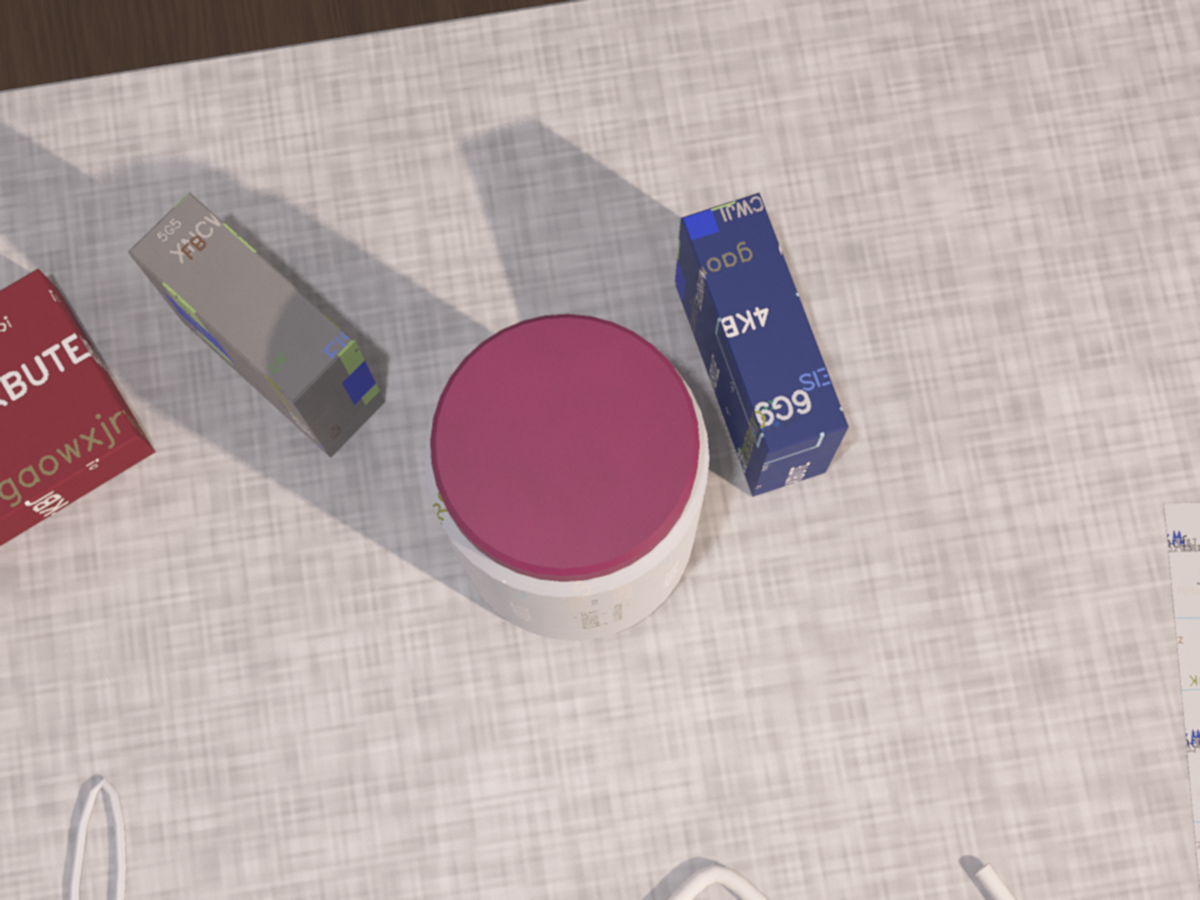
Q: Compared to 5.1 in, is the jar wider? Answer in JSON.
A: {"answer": false}
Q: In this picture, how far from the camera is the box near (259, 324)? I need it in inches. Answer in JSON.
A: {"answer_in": 23.6}
